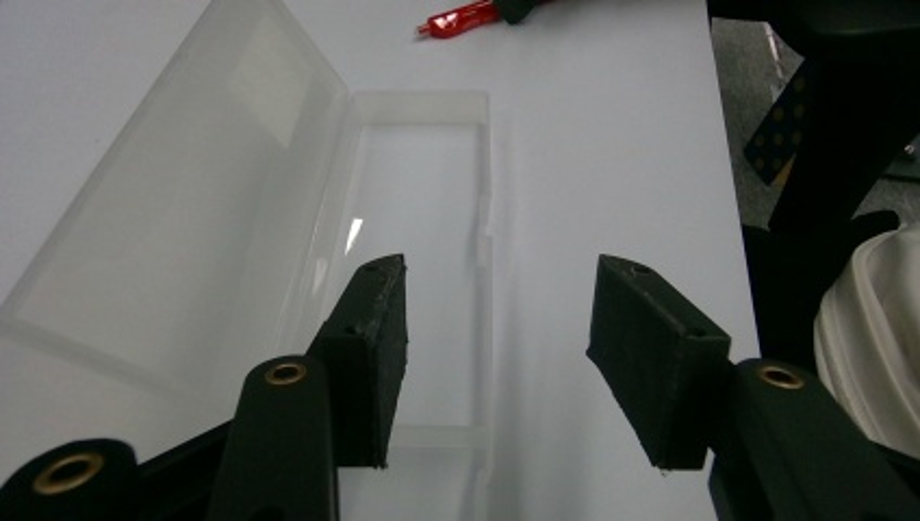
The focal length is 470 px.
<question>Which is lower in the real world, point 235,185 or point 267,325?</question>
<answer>point 267,325</answer>
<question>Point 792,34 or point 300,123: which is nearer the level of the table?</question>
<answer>point 792,34</answer>
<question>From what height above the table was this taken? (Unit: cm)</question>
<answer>16.9</answer>
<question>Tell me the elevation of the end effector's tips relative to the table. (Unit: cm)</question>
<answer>7.2</answer>
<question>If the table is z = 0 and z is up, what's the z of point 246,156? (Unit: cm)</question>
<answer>5.4</answer>
